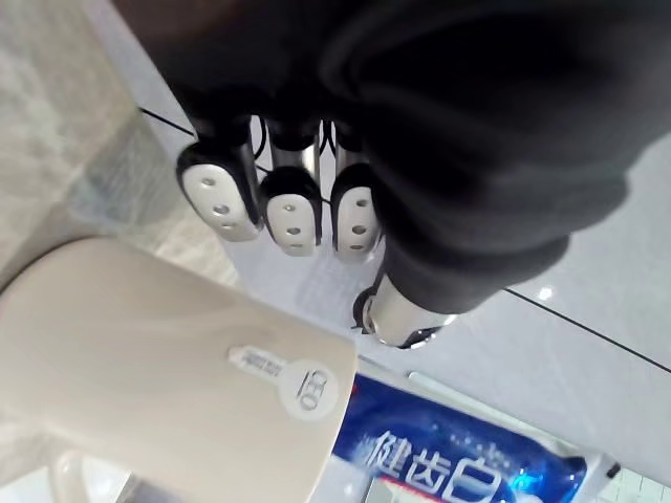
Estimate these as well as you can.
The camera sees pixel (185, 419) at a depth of 8.0 centimetres.
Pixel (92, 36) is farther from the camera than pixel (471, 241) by 3.6 centimetres.
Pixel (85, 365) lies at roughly 8.1 centimetres from the camera.
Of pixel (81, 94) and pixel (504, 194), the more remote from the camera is pixel (81, 94).
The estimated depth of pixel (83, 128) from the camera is 12.1 centimetres.
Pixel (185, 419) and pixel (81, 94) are 12.0 centimetres apart.
